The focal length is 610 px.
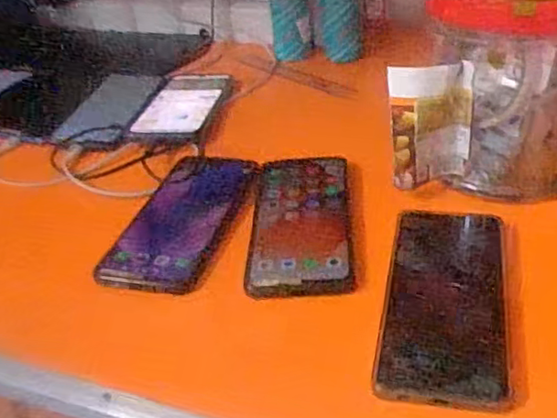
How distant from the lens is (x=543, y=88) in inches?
17.29

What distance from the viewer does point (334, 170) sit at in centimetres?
53.6

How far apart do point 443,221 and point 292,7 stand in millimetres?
416

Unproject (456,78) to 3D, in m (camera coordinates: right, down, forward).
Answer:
(0.134, -0.098, 0.455)

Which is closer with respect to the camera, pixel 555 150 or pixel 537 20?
pixel 537 20

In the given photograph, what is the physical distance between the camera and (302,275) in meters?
0.433

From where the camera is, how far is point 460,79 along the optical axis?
0.455 metres

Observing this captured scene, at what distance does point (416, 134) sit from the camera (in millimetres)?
471

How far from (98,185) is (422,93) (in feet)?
1.025

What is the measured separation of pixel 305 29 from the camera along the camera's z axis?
777 millimetres

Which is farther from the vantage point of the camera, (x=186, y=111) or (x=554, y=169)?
(x=186, y=111)

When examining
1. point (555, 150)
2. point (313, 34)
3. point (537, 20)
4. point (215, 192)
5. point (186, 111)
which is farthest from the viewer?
point (313, 34)

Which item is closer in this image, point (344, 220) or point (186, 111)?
point (344, 220)

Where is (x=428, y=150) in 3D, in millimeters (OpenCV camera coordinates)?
(119, -46, 481)

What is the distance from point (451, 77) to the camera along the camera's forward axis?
454 mm

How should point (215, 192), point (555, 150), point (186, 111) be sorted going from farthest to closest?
point (186, 111) > point (215, 192) > point (555, 150)

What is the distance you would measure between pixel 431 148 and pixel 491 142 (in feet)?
0.159

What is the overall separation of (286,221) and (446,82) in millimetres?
163

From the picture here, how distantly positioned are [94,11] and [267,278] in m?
0.778

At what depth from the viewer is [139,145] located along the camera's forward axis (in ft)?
2.026

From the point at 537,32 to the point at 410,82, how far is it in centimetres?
9.4

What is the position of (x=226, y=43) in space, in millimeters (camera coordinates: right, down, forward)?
(-74, -237, 883)

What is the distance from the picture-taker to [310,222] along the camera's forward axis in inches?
19.01
